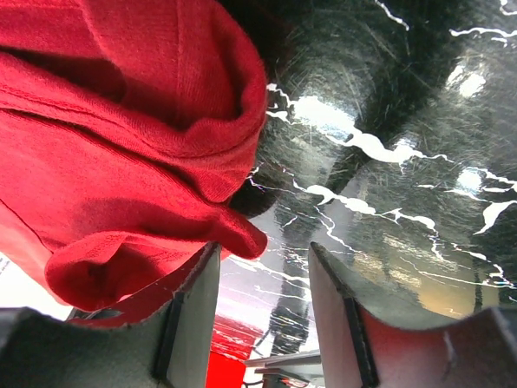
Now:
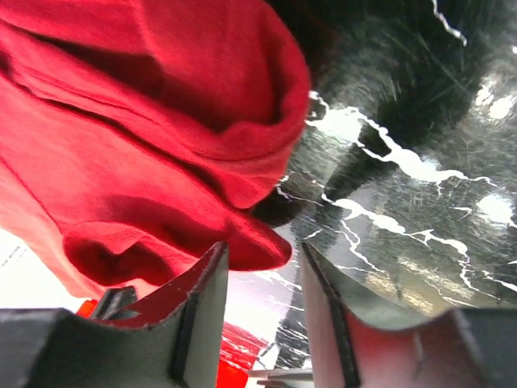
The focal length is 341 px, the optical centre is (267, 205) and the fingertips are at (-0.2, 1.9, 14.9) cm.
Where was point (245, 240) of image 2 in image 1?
[224, 232]
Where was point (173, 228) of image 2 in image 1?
[154, 227]
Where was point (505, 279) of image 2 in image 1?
[472, 249]
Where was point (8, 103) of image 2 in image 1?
out of view
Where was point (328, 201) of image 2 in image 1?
[300, 189]
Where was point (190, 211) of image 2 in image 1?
[168, 208]
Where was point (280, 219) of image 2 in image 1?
[256, 209]
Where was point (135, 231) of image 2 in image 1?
[117, 234]
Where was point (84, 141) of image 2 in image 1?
[52, 148]
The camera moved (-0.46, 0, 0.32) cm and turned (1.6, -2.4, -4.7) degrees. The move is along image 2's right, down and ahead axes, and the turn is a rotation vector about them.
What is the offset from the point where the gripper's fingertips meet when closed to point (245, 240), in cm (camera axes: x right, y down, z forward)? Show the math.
Same point in image 1: (224, 232)
Lens distortion: small
Without the rotation = (224, 232) rotated by (-1.6, 2.4, 4.7) degrees = (236, 238)
Parallax in x = 236 − 245 = -9 px, too small to triangulate
Depth by eye ≈ 15.5 cm
Right of the camera = (x − centre x) × depth / focal length = (245 − 267) × 15.5 / 341 = -1.0 cm
Down from the camera = (y − centre y) × depth / focal length = (240 − 205) × 15.5 / 341 = 1.6 cm
From the fingertips = (right, down, depth) − fingertips = (-1.0, 1.6, 15.5) − (-0.2, 1.9, 14.9) = (-0.8, -0.3, 0.6) cm
Would closing now pinch that exact spot? maybe
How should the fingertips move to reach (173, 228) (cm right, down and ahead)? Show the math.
Same point in image 1: (154, 227)
Lens distortion: small
Without the rotation = (154, 227) rotated by (-1.6, 2.4, 4.7) degrees = (168, 228)
Parallax in x = 168 − 173 = -5 px, too small to triangulate
Depth by eye ≈ 17.7 cm
Right of the camera = (x − centre x) × depth / focal length = (173 − 267) × 17.7 / 341 = -4.9 cm
Down from the camera = (y − centre y) × depth / focal length = (228 − 205) × 17.7 / 341 = 1.2 cm
From the fingertips = (right, down, depth) − fingertips = (-4.9, 1.2, 17.7) − (-0.2, 1.9, 14.9) = (-4.7, -0.7, 2.8) cm
Would closing now pinch that exact spot? no
